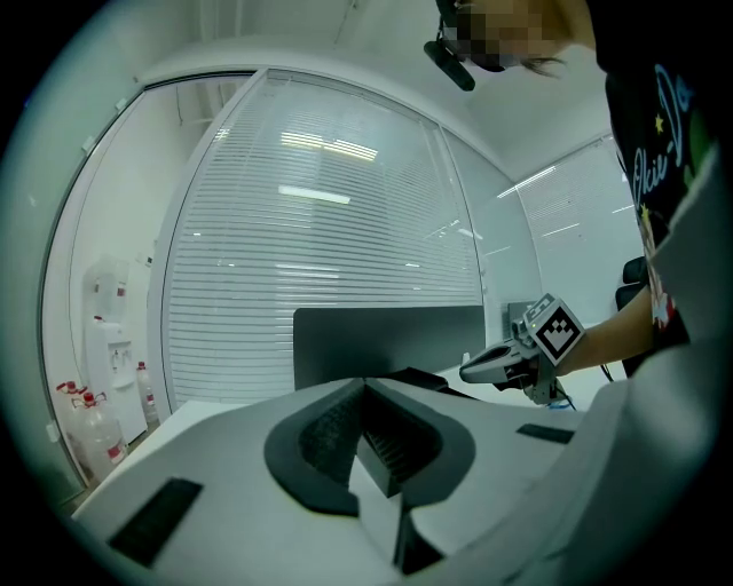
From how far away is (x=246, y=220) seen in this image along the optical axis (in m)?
0.422

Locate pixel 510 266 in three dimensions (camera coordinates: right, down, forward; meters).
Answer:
(0.991, -0.167, 0.962)

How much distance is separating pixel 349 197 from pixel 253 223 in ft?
1.078

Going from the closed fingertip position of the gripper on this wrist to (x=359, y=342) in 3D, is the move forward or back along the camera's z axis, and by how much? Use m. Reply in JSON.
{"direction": "forward", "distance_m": 0.353}

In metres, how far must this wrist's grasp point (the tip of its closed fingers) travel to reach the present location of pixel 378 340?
0.389

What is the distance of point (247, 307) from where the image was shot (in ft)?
1.303

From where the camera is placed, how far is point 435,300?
2.088ft

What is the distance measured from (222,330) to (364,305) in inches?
15.74

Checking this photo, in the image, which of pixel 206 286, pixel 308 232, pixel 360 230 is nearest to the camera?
pixel 206 286

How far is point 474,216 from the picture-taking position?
855mm

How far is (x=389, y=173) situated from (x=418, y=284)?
0.494 meters

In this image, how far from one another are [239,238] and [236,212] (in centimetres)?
8.8

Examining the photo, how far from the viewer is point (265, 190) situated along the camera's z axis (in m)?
0.452

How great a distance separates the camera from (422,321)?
556 mm

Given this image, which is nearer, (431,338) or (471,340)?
(431,338)

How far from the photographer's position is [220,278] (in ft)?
1.235

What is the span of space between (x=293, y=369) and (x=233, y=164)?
2.193 ft

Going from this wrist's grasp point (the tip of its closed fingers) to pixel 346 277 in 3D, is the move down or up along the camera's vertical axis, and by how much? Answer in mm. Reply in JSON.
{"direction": "up", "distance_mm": 93}

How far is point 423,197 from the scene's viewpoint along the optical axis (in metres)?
0.710

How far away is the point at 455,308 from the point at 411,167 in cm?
68.9

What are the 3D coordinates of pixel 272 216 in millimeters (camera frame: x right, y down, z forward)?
(-272, -219, 454)

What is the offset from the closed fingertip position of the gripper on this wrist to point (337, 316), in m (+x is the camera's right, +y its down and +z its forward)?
(-0.079, 0.015, 0.340)

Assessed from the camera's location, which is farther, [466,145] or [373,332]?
[466,145]

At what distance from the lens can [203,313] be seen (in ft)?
1.137

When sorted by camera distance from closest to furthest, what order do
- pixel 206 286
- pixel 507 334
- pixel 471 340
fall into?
1. pixel 206 286
2. pixel 471 340
3. pixel 507 334

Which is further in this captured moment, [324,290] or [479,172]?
[479,172]

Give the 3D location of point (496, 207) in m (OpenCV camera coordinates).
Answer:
(0.989, -0.622, 1.033)
